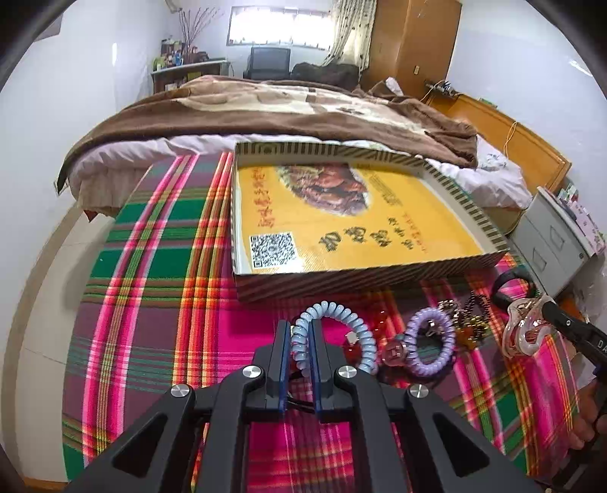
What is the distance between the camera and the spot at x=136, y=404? Roughly 0.101 m from the viewpoint.
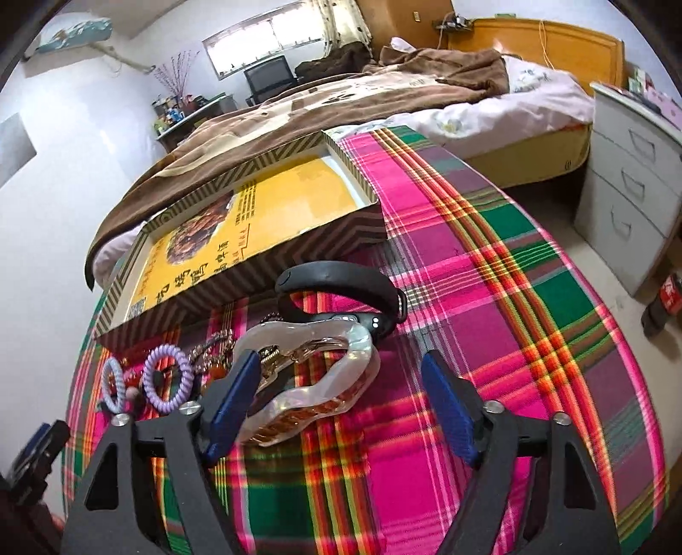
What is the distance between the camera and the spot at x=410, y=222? Roughly 0.198 m from the viewpoint.
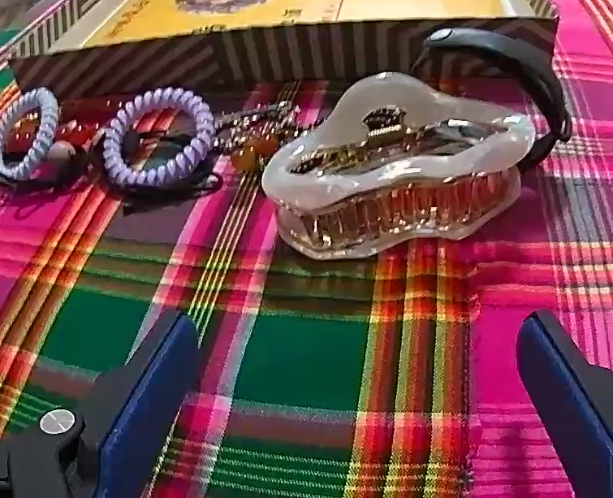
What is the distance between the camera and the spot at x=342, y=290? Roughly 0.162 m from the viewpoint.
